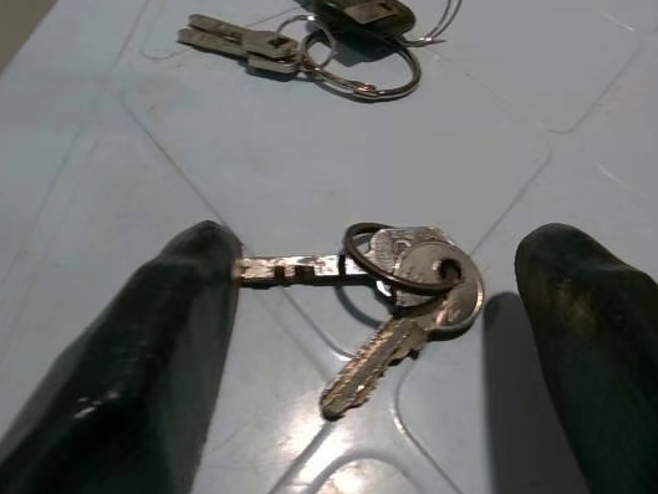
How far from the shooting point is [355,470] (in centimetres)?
8.5

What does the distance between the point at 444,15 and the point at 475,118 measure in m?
0.07

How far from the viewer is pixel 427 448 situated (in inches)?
3.48

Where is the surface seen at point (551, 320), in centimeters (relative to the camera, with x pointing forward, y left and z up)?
(8.8, -4.0, -1.3)

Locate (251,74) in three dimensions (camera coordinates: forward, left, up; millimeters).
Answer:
(150, 23, 52)

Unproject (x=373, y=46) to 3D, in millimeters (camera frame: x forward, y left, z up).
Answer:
(168, -15, 69)

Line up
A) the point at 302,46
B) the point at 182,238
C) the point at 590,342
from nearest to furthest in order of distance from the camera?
the point at 590,342, the point at 182,238, the point at 302,46

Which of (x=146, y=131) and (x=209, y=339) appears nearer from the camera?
(x=209, y=339)

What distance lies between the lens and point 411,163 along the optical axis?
0.13m

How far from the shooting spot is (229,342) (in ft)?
0.32

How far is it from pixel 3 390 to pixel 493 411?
8.5cm

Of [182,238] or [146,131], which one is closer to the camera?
[182,238]

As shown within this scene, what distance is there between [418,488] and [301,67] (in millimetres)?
121

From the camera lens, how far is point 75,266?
10.1 centimetres

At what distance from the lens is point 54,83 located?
0.14m

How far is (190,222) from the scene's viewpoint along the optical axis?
0.11 meters

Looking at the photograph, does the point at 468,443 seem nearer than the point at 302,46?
Yes

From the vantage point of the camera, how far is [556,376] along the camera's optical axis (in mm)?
88

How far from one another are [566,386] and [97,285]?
88mm

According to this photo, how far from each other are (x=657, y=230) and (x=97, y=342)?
0.14 metres

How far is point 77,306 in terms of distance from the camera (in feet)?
0.32

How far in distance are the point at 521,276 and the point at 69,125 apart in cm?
11.3

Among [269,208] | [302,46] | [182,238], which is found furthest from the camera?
[302,46]
